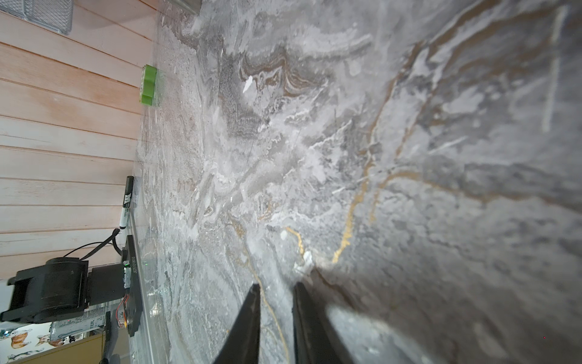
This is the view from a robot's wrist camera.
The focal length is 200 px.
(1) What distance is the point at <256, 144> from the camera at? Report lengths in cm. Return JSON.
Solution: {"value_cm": 13.5}
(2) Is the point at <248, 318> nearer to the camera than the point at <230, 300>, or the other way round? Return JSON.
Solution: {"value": "point at <248, 318>"}
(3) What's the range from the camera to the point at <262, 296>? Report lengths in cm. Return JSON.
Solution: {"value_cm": 11.8}
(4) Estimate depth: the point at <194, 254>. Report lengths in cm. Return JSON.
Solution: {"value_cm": 19.7}
